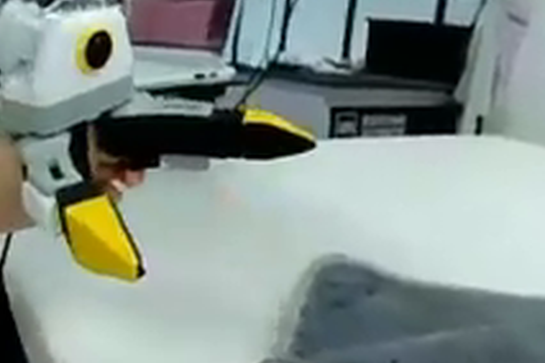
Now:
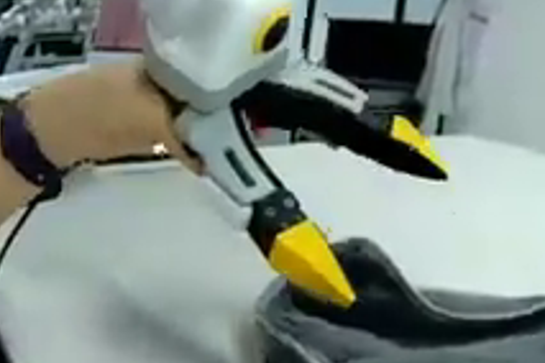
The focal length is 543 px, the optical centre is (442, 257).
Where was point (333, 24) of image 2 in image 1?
[373, 24]
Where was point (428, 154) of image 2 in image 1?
moved
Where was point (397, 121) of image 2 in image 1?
moved
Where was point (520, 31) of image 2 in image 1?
out of view
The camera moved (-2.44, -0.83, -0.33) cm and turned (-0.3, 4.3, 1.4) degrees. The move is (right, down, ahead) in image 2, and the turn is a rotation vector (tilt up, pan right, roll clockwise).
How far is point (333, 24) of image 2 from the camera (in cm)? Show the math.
In image 1: (373, 24)
Lens distortion: too large to triangulate
Depth by eye: about 404.2 cm
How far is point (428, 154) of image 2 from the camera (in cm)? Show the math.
In image 1: it moved, so can't triangulate
Depth by eye: about 33.5 cm
